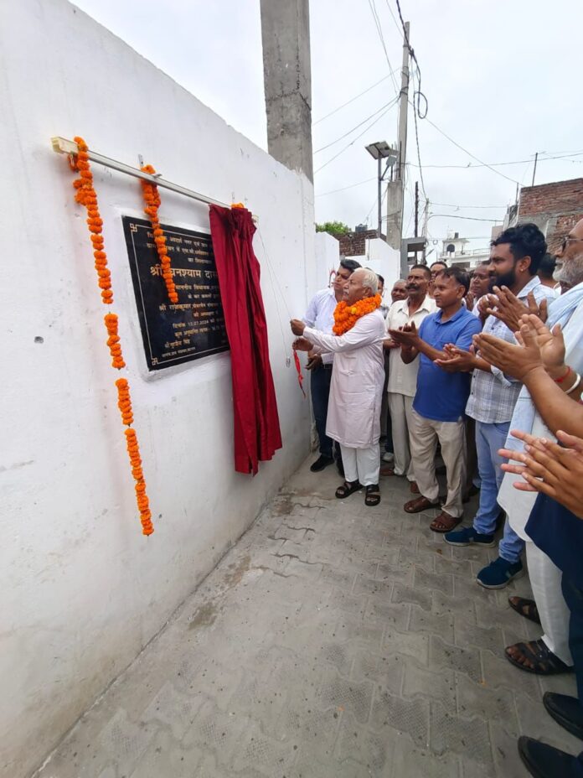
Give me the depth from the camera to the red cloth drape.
2.10 m.
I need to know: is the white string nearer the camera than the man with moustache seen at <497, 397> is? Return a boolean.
False
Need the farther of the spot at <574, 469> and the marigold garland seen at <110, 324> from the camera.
The marigold garland seen at <110, 324>.
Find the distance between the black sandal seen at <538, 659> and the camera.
1.59 m.
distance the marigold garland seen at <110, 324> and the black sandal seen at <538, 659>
1.99 m.
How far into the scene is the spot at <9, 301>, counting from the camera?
1.23 m.
